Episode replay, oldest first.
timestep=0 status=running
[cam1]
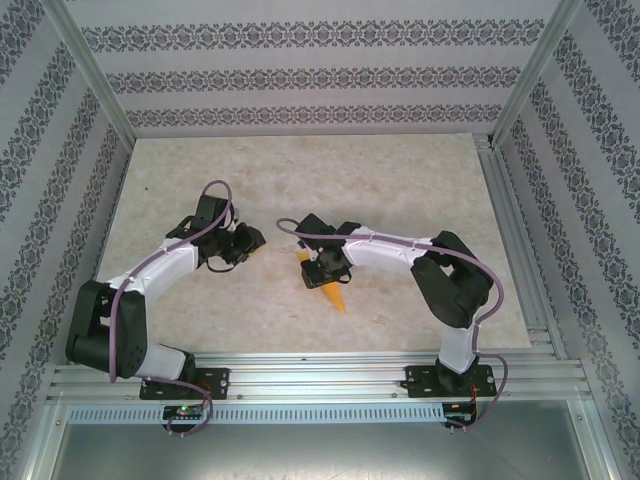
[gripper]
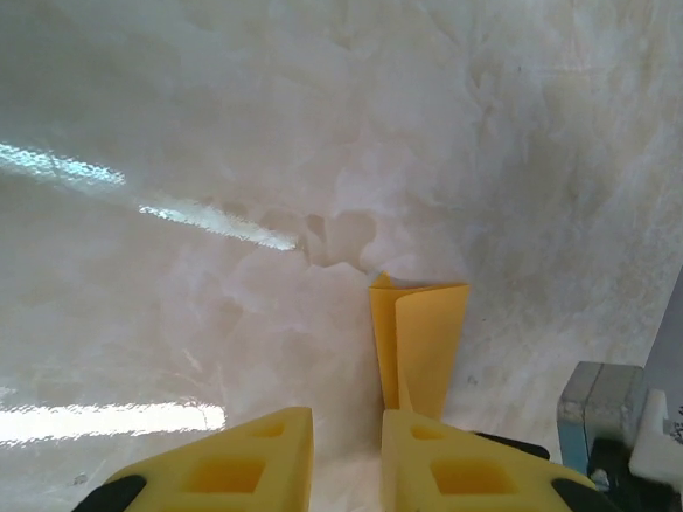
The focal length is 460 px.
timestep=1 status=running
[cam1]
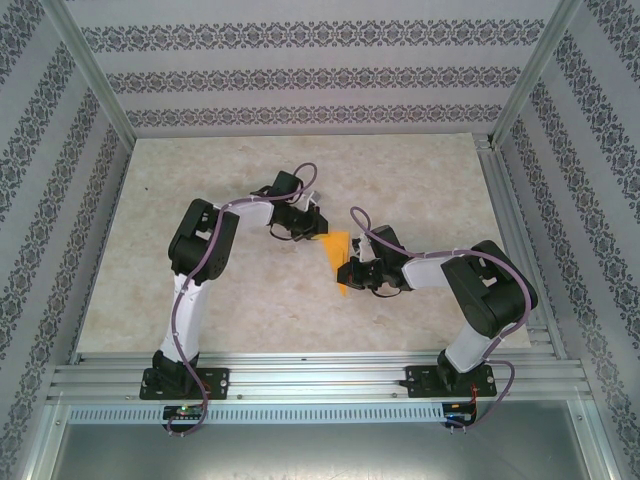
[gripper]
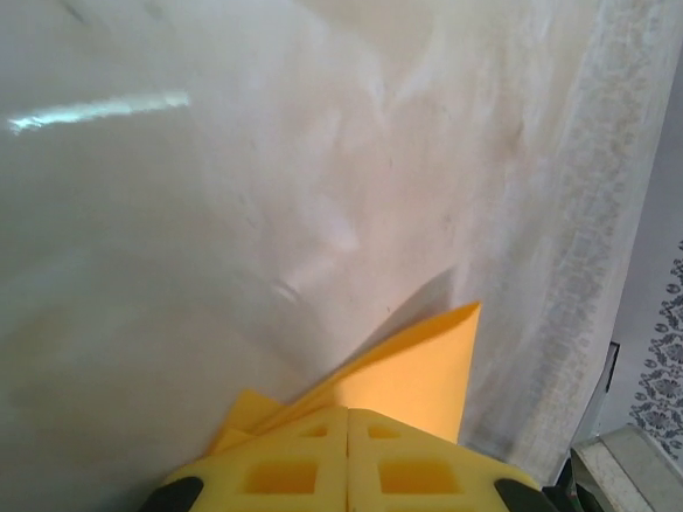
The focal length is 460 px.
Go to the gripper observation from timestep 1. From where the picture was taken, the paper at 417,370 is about 11.5cm away.
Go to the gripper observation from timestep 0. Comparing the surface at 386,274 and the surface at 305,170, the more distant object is the surface at 386,274.
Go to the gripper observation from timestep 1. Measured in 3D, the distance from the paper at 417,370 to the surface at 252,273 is 6.1cm.
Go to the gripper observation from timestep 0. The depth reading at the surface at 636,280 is 48.5cm.
